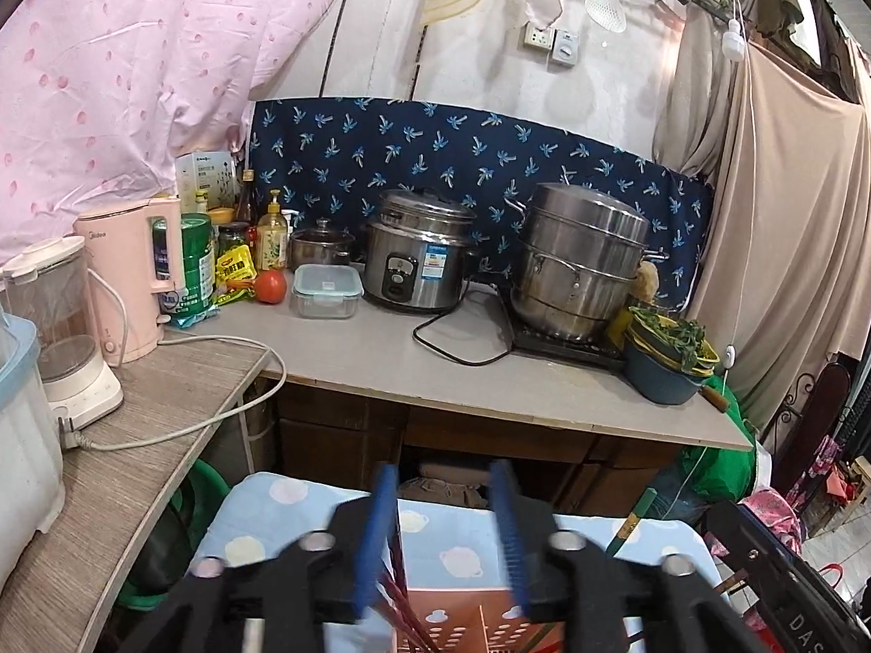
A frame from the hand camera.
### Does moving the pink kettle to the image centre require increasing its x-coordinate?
Yes

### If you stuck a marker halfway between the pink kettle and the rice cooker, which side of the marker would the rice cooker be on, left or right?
Right

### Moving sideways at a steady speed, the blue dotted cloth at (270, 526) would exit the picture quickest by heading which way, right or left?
Left

